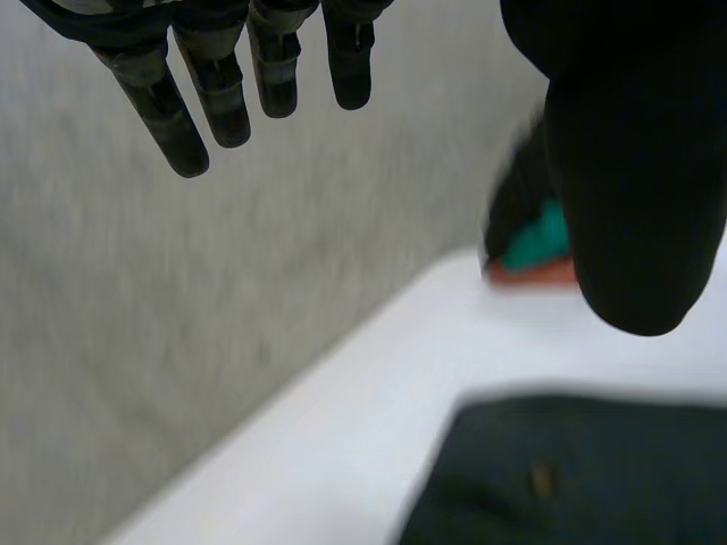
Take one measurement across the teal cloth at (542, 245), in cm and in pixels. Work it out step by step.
True size ≈ 5.4 cm
Endpoints: (523, 228), (557, 258)
Size in the image = √((557 − 523)² + (258 − 228)²) = 45 px
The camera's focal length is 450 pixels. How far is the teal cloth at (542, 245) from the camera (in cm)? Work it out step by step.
Depth = focal length × true size ÷ size in the image = 450 × 5.4 ÷ 45 = 54.0 cm
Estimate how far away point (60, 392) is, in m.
0.521
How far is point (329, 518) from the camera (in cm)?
37.7
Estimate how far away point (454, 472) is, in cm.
35.5
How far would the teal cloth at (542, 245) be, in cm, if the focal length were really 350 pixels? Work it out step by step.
Depth = focal length × true size ÷ size in the image = 350 × 5.4 ÷ 45 = 42.0 cm
